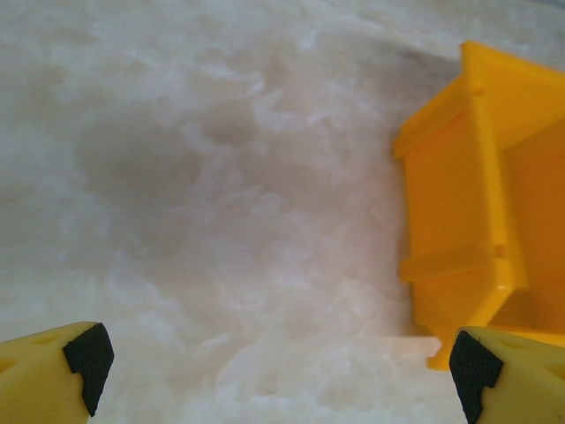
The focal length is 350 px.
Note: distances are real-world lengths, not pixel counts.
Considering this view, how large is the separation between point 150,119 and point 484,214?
194mm

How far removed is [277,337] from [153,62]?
192 mm

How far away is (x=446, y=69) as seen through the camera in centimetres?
30.4

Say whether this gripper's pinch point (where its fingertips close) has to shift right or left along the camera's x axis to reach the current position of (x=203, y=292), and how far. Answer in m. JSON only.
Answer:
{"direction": "left", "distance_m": 0.041}

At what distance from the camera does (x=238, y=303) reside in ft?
0.65

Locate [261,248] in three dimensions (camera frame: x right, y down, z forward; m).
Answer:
(-0.009, 0.020, 0.210)

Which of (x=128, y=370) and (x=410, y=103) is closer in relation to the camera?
(x=128, y=370)

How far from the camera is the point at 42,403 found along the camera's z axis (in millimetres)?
69

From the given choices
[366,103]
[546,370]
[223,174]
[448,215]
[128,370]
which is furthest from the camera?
[366,103]

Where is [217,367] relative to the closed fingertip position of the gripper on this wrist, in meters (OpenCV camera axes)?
(-0.032, 0.047, 0.090)

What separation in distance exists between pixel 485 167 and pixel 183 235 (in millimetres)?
164

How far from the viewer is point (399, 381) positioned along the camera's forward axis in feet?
0.68

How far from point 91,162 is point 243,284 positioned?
112 millimetres

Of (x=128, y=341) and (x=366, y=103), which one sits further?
(x=366, y=103)

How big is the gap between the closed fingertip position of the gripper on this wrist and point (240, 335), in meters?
0.10

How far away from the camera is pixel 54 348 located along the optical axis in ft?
0.24

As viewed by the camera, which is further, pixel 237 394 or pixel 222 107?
pixel 222 107

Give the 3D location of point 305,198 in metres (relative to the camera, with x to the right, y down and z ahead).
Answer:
(0.019, -0.011, 0.228)

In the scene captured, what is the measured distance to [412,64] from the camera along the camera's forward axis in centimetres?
29.5

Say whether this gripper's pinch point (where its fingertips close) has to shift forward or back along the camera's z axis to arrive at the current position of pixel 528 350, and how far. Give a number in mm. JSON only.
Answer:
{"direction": "back", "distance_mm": 19}

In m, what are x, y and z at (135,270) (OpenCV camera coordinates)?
(-0.076, 0.030, 0.187)

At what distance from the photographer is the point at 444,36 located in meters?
0.32

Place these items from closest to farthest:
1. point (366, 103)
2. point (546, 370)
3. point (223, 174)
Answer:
point (546, 370), point (223, 174), point (366, 103)

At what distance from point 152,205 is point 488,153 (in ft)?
0.60

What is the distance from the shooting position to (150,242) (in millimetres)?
194

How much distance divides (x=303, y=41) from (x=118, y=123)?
0.15 meters

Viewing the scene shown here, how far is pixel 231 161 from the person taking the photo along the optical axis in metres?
0.22
